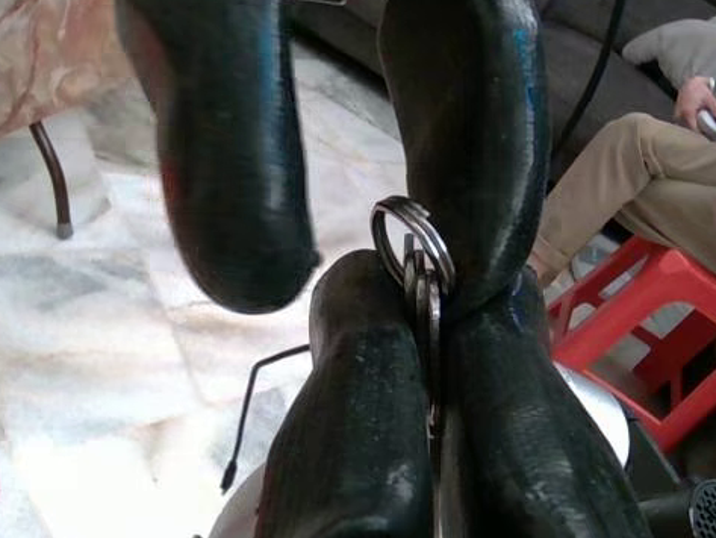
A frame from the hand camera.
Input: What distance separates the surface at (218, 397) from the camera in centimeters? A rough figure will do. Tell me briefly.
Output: 97cm or so.
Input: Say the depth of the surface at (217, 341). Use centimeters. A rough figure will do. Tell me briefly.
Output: Estimated at 104cm.
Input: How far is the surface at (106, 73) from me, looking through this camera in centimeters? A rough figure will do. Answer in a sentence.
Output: I'd estimate 94cm.
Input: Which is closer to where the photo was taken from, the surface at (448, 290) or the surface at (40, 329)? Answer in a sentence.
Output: The surface at (448, 290) is closer to the camera.
